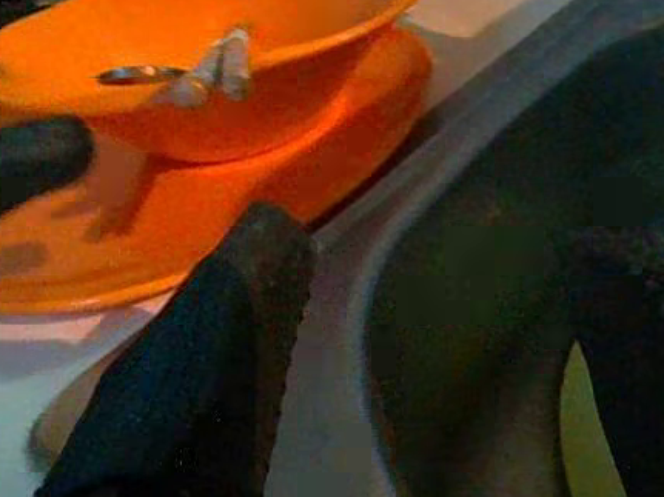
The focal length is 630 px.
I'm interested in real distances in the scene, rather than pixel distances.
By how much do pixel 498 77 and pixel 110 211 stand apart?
0.611 feet

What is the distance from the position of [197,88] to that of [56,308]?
8.9cm

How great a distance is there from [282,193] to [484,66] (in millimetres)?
135

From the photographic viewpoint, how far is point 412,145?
0.859ft

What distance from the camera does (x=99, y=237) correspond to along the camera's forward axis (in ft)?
0.80

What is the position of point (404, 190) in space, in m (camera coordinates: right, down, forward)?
(0.028, -0.023, 0.239)

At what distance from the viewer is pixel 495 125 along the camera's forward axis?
26.5 cm

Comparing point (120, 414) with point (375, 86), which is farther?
point (375, 86)

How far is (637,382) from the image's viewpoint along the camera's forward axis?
7.7 centimetres

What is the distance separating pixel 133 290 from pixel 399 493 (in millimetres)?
105

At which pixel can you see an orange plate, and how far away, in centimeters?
(194,193), 25.6 centimeters

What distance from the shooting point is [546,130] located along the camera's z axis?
28.7 centimetres

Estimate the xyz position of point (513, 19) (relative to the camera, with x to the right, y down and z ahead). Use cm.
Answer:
(10.5, -13.3, 33.9)

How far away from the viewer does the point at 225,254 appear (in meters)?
0.08

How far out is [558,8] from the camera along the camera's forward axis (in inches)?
13.34

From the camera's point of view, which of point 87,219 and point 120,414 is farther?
point 87,219

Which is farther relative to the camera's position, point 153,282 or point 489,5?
point 489,5

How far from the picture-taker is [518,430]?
1.026 ft
